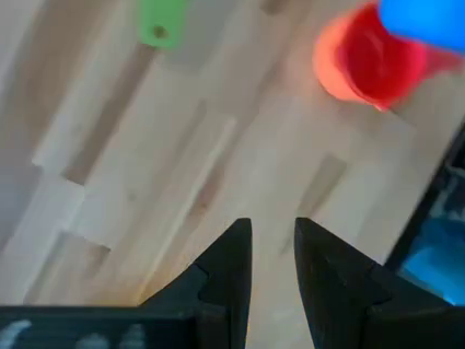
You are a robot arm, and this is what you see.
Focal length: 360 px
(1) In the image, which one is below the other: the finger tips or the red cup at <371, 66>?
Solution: The finger tips appear below the red cup at <371, 66> in the image.
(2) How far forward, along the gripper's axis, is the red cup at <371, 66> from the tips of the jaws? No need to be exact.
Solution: Around 10 in to go.
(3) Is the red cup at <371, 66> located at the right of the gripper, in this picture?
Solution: yes
